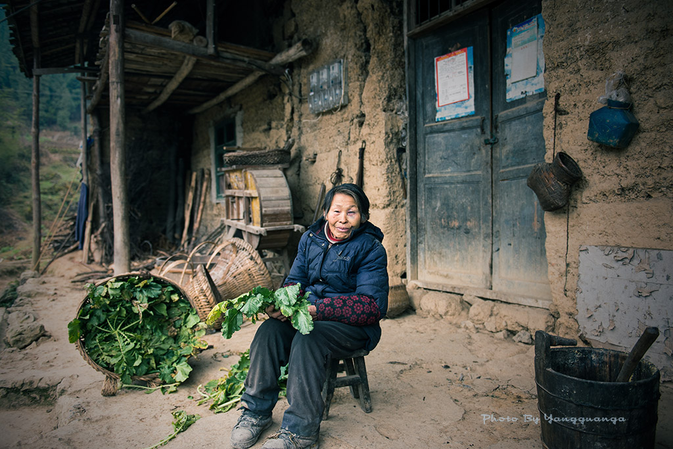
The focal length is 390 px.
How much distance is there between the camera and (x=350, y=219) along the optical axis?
226cm

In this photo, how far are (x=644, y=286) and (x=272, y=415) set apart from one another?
250 centimetres

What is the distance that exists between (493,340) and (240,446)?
2379 mm

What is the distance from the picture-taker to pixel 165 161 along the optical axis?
32.1 ft

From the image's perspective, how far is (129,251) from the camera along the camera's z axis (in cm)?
471

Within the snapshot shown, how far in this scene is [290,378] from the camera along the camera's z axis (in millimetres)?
1993

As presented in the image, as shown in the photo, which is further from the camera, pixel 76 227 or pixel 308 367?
pixel 76 227

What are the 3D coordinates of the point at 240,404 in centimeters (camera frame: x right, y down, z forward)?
(-56, 105, 228)

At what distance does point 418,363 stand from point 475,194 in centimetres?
179

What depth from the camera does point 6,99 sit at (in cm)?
1692

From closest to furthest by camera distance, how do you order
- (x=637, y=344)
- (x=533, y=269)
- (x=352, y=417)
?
1. (x=637, y=344)
2. (x=352, y=417)
3. (x=533, y=269)

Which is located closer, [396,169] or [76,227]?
[396,169]

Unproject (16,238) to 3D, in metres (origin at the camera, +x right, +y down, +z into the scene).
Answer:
(-10.03, 0.45, 12.25)

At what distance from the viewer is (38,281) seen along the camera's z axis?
6.58m

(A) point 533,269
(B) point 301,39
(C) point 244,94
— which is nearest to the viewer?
(A) point 533,269

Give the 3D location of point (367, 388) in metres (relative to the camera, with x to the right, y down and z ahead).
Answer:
(0.19, 1.01, 2.41)

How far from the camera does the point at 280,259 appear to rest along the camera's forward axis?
5492 millimetres

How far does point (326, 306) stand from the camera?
2.05m

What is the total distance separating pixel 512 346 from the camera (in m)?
3.31

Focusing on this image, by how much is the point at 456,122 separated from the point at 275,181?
90.2 inches

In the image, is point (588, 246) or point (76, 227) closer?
point (588, 246)

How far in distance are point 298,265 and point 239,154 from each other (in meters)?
3.01

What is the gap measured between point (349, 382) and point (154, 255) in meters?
7.55
